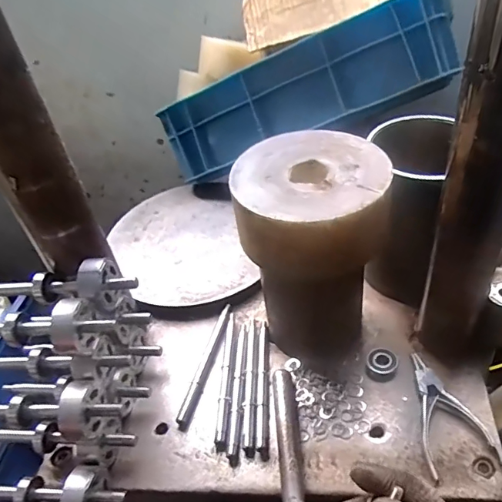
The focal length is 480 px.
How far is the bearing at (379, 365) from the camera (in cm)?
53.6
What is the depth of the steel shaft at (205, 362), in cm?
55.6
